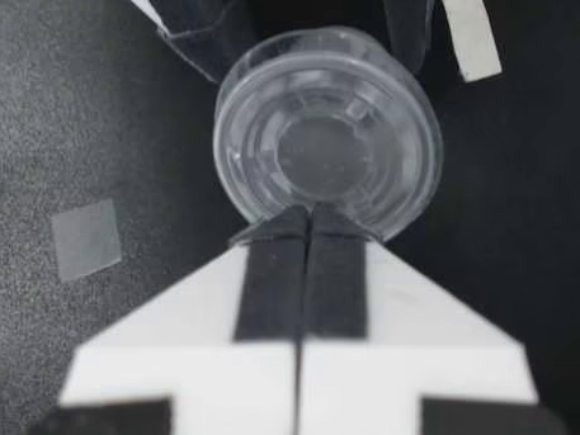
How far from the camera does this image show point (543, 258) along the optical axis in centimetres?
17.4

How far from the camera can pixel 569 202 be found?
17.4cm

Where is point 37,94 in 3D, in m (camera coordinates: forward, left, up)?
(0.223, 0.069, 0.034)

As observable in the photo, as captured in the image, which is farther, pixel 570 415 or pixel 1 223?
pixel 1 223

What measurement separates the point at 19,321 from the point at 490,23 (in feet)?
0.459

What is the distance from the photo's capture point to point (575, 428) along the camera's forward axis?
16.7 cm

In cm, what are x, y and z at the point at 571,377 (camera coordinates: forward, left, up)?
(16.9, -5.9, -3.4)

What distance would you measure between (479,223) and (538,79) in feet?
0.115

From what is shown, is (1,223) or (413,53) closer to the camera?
(413,53)

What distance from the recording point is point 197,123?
0.674 feet

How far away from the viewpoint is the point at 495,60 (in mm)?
184

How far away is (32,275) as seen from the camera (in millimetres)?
214

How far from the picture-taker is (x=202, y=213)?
20.0 cm

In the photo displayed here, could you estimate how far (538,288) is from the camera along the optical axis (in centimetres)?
17.3

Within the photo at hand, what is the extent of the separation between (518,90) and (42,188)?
12.4 cm

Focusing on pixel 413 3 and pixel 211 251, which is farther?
pixel 211 251

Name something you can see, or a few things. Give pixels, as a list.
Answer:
- cup [326,157]

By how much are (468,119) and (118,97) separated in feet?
0.301
